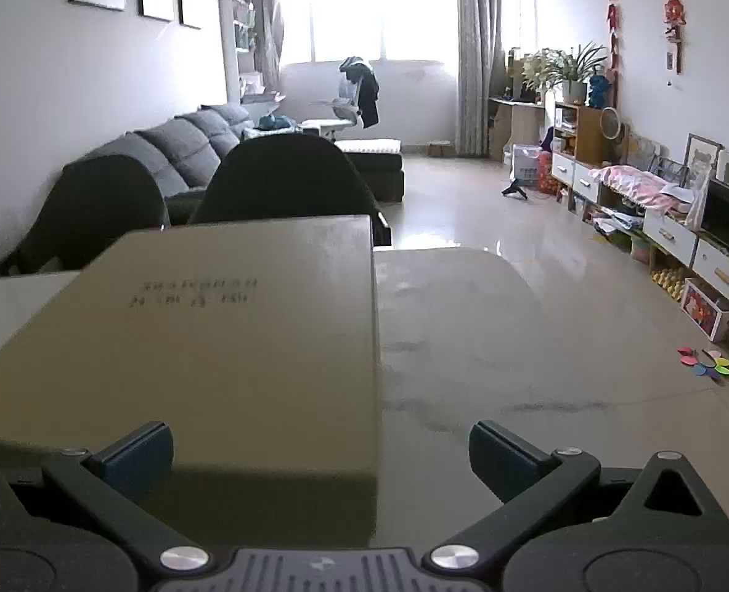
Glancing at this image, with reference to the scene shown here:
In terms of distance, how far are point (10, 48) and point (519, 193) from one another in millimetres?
3366

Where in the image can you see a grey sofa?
(182,148)

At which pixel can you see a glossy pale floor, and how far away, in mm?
(471, 198), 3322 mm

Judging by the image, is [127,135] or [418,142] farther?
[418,142]

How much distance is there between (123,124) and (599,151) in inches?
111.86

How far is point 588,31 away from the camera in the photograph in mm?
2774

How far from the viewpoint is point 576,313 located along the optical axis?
73.05 inches

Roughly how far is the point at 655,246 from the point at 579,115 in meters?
1.125

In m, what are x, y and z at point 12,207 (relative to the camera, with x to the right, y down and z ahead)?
(-1.001, -0.271, 1.028)

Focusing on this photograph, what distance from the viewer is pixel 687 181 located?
78.49 inches

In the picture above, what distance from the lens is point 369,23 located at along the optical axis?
4.185 m

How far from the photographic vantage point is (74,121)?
4.370 ft

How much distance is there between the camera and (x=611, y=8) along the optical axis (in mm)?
2359

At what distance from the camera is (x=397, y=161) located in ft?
9.997

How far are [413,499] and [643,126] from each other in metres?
2.964

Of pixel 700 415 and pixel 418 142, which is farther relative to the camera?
pixel 418 142

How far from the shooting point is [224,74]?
132.03 inches

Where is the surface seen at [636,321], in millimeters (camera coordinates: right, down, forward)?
(1205, 98, 1780)

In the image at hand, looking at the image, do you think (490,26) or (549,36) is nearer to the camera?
(549,36)
